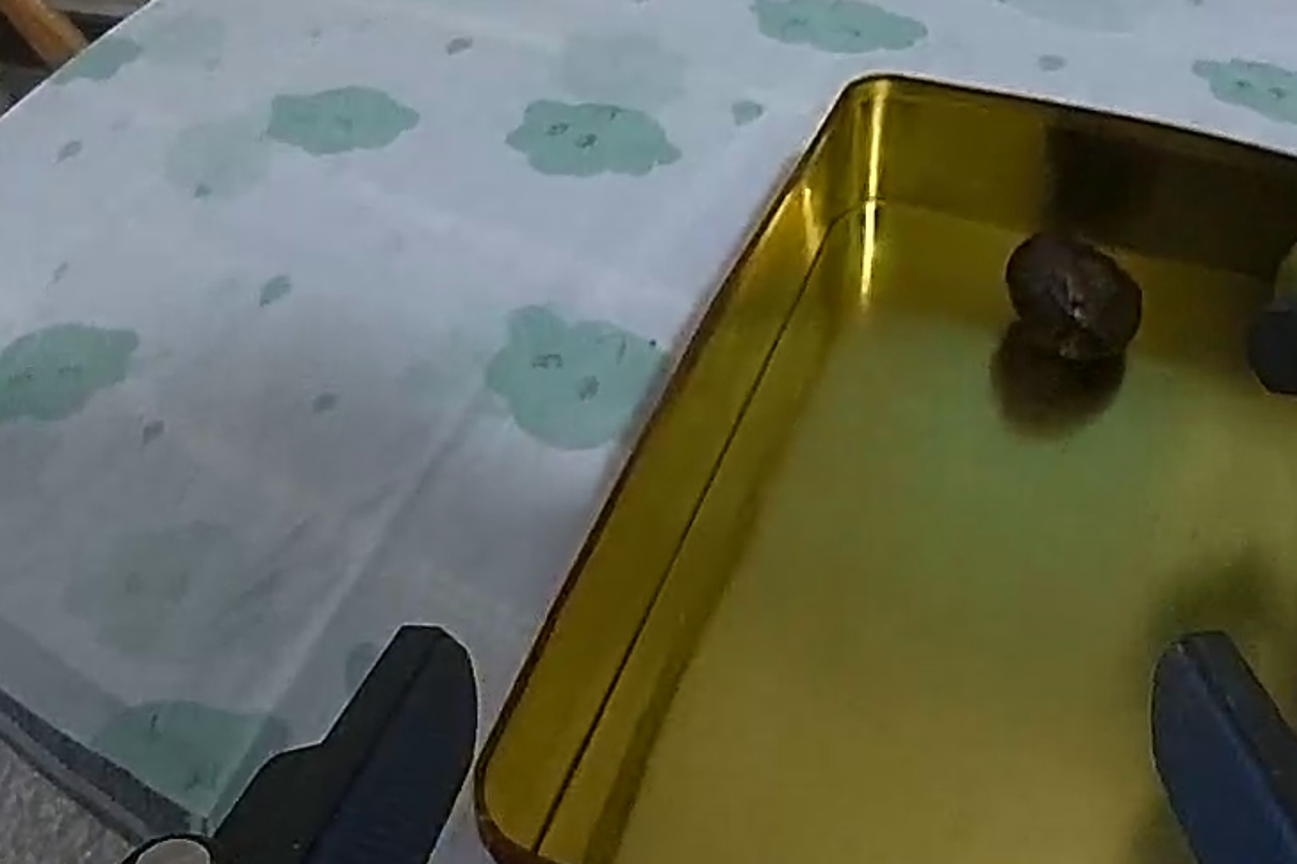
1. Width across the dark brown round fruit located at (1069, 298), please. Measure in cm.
4
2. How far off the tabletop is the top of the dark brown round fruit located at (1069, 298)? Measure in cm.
3
